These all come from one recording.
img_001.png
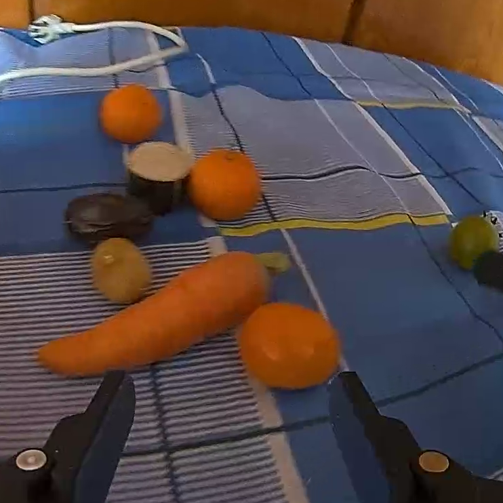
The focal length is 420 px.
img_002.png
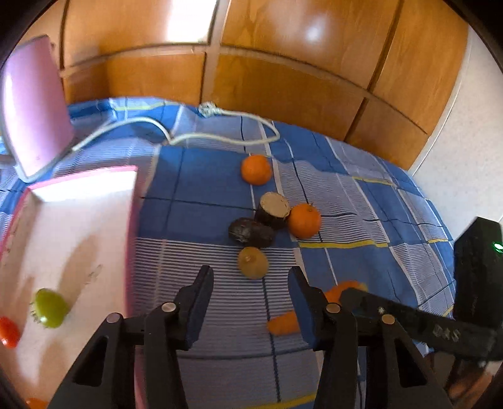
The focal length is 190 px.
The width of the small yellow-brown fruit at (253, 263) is 1 in.
